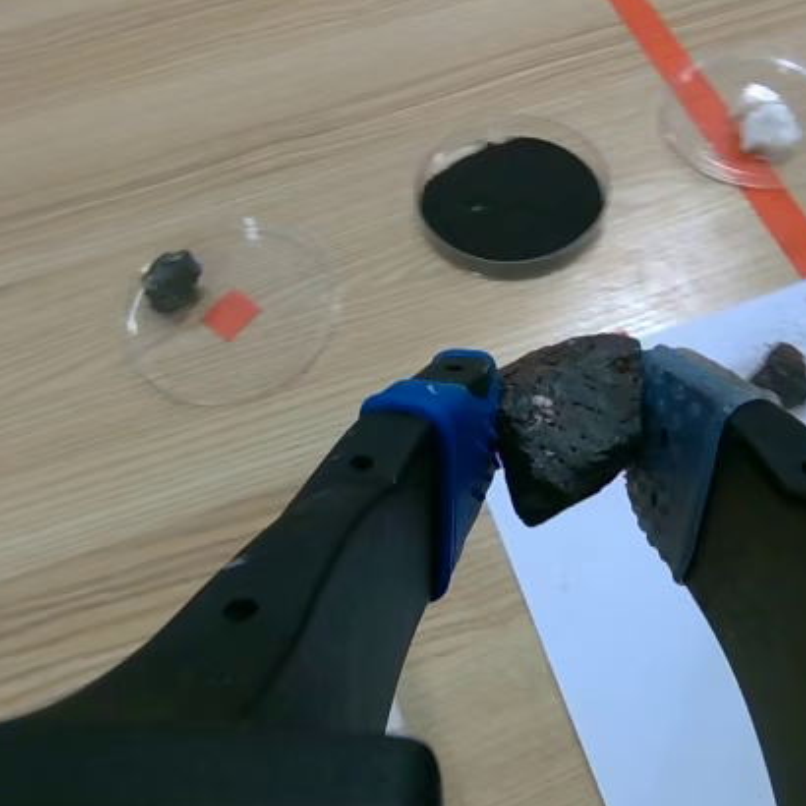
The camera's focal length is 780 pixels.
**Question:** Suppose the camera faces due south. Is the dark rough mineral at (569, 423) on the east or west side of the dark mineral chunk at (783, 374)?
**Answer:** east

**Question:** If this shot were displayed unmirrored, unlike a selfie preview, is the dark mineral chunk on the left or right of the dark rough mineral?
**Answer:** right

